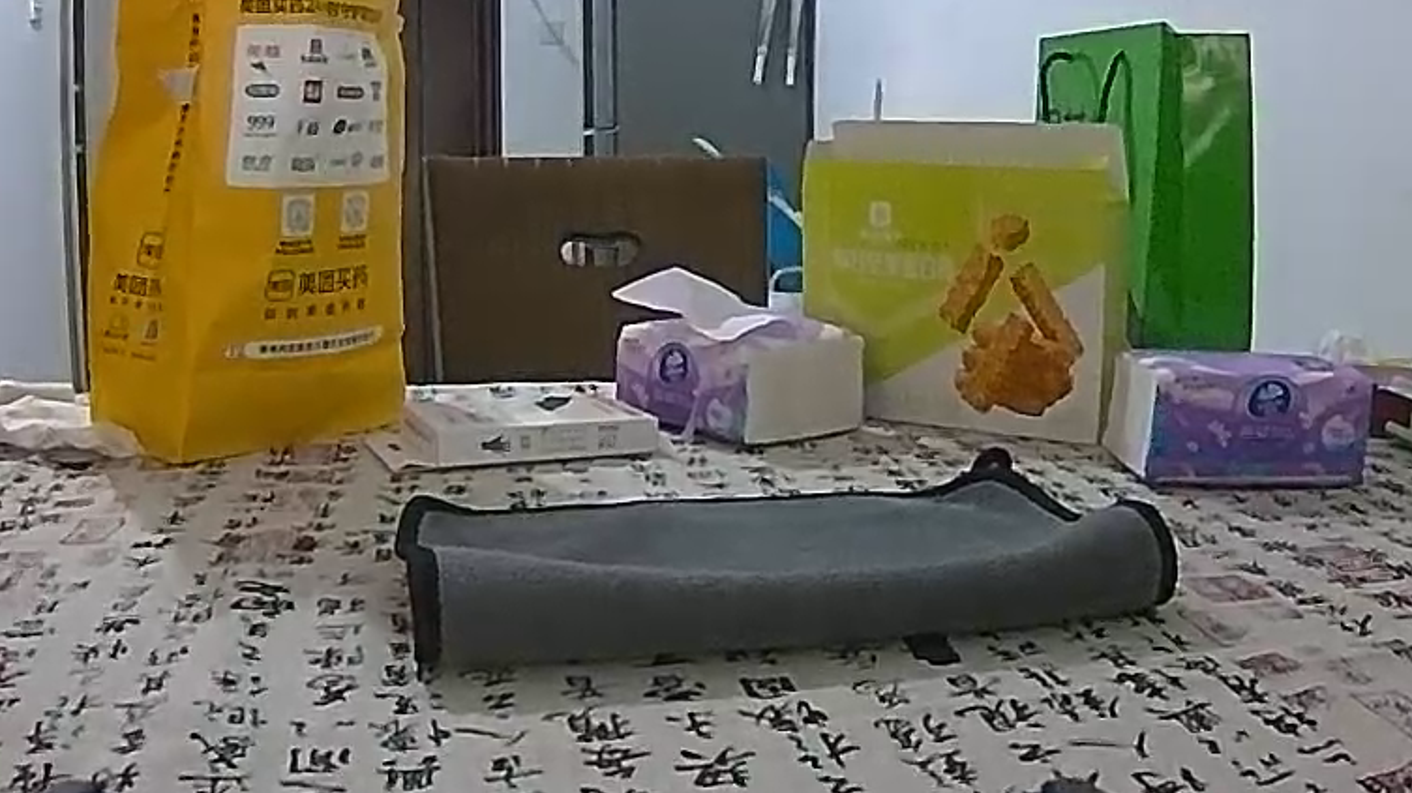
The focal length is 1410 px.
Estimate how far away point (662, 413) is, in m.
0.88
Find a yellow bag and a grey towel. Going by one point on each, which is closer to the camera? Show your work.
Yellow bag: at (255, 134), depth: about 76.3 cm
Grey towel: at (578, 583), depth: about 47.5 cm
Compare the depths: 47.5 < 76.3
Closer to the camera: grey towel
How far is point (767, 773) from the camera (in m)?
0.39
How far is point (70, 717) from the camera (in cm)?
42.7
